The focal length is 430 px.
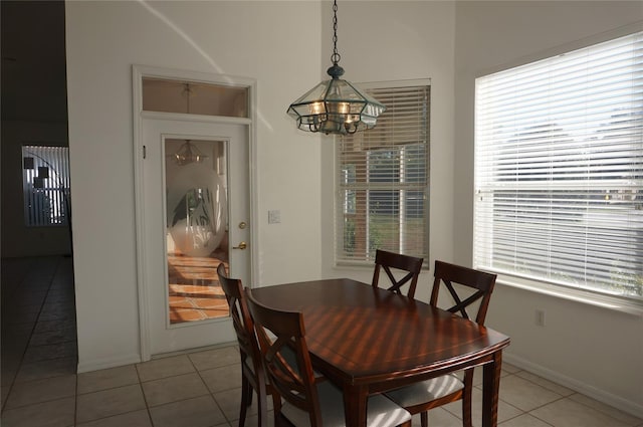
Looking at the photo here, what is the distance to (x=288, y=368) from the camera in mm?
1722

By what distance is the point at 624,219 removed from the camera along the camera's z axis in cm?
270

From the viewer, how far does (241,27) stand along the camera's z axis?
3.77m

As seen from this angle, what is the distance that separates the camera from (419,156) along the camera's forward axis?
156 inches

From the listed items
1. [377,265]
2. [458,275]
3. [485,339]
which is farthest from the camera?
[377,265]

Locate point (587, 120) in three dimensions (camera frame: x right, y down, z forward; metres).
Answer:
(1.80, -0.63, 2.89)

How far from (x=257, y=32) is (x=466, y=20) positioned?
6.04ft

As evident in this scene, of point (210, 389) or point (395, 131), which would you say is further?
point (395, 131)

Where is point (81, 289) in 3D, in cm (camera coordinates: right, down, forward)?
(-185, 59, 329)

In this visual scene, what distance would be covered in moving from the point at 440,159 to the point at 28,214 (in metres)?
8.79

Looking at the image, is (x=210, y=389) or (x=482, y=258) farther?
(x=482, y=258)

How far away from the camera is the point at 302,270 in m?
4.16

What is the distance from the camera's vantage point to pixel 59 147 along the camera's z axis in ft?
30.4

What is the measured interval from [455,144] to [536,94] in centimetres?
81

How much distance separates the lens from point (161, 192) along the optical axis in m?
3.59

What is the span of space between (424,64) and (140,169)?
8.60 feet

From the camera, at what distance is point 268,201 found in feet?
13.0

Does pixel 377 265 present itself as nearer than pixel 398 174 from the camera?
Yes

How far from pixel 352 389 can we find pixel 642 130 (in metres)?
2.41

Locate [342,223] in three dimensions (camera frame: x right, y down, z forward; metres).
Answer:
(0.20, 0.10, 4.21)

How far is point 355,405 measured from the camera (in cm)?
157

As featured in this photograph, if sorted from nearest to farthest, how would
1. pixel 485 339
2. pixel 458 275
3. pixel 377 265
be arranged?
pixel 485 339, pixel 458 275, pixel 377 265

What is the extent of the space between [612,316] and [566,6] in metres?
2.12
